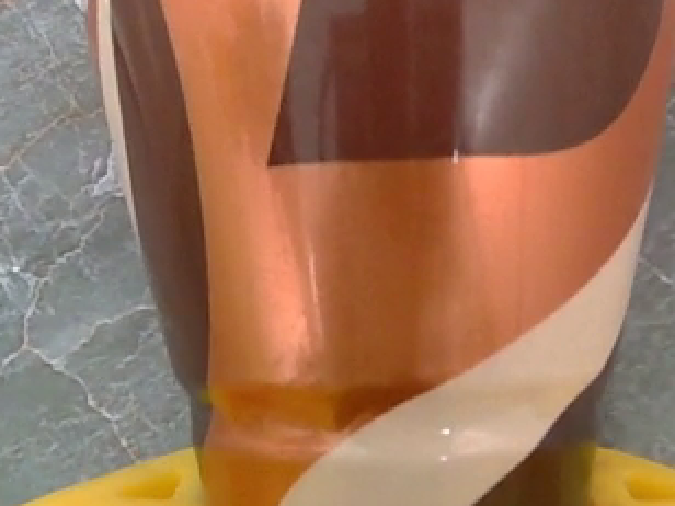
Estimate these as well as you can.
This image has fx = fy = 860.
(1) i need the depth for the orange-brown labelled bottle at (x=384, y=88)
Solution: about 6.1 cm
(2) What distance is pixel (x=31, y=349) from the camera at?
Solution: about 12.0 cm
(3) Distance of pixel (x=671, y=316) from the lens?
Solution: about 10.6 cm
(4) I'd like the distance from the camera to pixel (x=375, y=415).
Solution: about 6.5 cm
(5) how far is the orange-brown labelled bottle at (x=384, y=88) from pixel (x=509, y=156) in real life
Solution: about 1.0 cm
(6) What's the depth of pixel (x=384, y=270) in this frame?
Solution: about 6.3 cm
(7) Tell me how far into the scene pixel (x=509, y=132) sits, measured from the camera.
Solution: about 6.2 cm
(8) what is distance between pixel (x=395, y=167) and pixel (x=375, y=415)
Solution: about 1.8 cm
